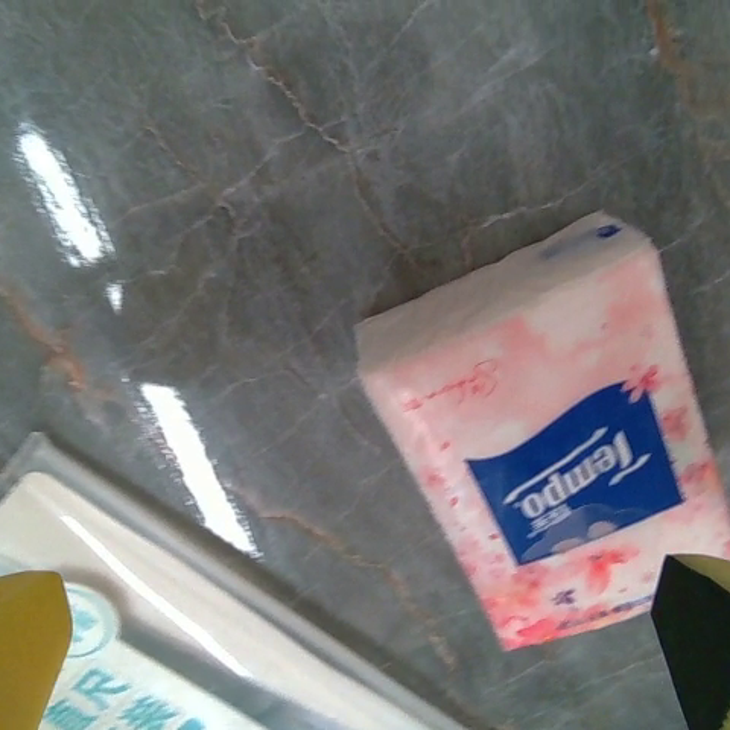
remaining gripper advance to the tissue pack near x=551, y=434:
1.8cm.
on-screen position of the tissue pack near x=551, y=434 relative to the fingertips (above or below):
Above.
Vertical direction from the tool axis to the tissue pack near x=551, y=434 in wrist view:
Up.
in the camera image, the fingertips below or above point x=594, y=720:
Above.
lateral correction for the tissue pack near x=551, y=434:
Right by 3.3cm.
